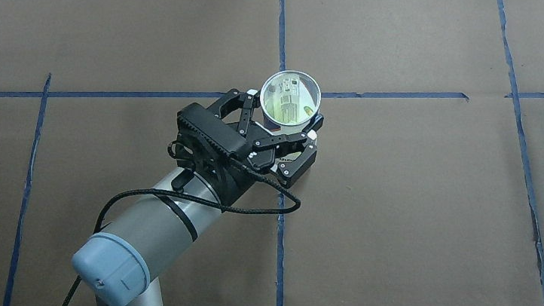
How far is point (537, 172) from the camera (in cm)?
85.2
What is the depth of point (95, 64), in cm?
91.5
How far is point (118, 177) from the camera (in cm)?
84.6
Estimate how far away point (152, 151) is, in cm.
85.9
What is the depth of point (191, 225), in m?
0.56
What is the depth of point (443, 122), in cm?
88.5
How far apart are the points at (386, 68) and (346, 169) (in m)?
0.20
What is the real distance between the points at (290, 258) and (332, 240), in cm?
7.1
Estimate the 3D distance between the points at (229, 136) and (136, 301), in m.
0.23
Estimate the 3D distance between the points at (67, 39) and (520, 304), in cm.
86.2
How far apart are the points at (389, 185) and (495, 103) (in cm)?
23.9
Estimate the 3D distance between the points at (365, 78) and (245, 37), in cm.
22.6
